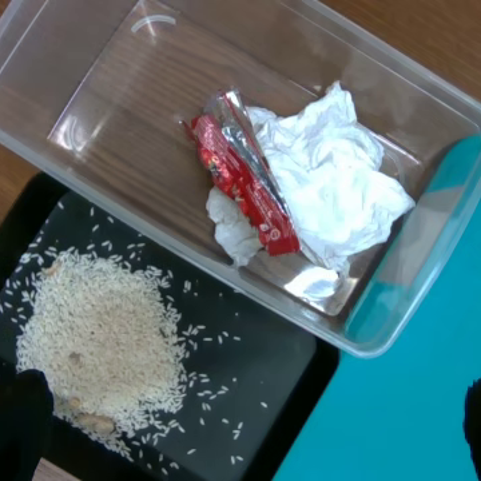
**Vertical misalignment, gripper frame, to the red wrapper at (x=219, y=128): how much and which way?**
up by 0.2in

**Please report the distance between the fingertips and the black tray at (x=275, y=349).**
roughly 10.8in

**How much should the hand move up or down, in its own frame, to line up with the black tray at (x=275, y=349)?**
down by 6.6in

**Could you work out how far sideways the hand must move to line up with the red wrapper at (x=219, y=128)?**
left by 1.2in

